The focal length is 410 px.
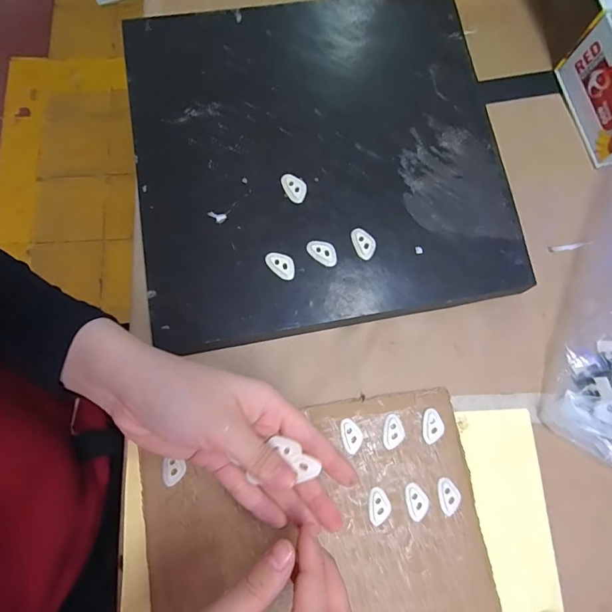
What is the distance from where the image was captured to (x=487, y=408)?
0.326 metres

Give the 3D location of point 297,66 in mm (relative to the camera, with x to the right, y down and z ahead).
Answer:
(-8, -210, 356)

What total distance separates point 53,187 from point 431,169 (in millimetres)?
1103

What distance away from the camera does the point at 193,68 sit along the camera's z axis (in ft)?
1.152

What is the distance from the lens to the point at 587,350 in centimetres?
32.9

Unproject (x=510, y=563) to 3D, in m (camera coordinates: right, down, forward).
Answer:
(0.150, 0.188, 0.297)

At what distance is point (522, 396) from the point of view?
32.8 cm

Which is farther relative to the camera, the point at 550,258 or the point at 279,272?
the point at 550,258

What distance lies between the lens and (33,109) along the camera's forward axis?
1107 millimetres

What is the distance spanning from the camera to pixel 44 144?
3.576 feet

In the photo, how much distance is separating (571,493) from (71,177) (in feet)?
4.104

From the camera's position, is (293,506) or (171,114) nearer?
(293,506)

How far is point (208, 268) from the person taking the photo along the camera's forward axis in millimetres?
319

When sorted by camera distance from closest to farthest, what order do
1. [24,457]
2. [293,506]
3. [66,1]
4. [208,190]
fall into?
[293,506] < [24,457] < [208,190] < [66,1]

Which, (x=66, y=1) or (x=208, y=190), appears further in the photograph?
(x=66, y=1)

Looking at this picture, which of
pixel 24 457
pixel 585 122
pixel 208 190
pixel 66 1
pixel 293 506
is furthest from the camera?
pixel 66 1

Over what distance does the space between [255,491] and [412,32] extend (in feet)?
1.320

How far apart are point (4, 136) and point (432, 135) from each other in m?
1.229

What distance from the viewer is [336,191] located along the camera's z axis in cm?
33.7

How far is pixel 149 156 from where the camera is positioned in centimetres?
33.4

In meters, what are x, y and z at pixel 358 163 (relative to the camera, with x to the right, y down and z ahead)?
(0.044, -0.120, 0.341)

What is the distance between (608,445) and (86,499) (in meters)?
0.427

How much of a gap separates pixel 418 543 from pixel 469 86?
0.379 m
